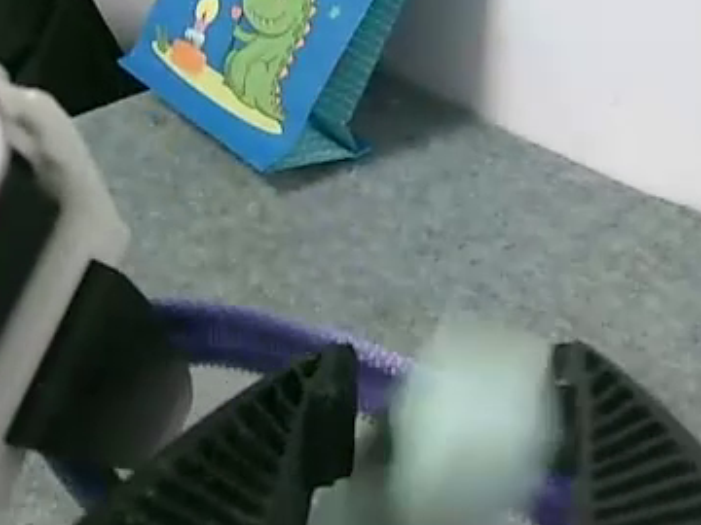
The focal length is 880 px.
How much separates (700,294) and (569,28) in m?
0.183

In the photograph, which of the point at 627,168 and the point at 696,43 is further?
the point at 627,168

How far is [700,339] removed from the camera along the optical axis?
1.384 ft

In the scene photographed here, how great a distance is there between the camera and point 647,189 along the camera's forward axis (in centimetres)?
52.6

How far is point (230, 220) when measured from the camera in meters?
0.526

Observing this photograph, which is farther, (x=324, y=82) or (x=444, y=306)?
(x=324, y=82)

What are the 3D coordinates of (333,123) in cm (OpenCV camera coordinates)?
(-1.1, -8.8, 55.3)

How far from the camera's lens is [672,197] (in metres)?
0.513

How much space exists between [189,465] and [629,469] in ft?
0.159

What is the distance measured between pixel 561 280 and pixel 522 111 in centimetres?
16.2

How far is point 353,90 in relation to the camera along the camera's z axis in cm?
54.4

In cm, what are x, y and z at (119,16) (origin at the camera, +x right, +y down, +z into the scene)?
(-27.6, -29.6, 106.8)

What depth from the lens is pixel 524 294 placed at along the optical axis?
0.456 meters

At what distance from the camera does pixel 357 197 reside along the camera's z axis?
0.540 meters

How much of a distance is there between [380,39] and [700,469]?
467 mm

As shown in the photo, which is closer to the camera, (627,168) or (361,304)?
(361,304)

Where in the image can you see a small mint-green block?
[464, 440]

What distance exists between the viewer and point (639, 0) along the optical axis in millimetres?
473
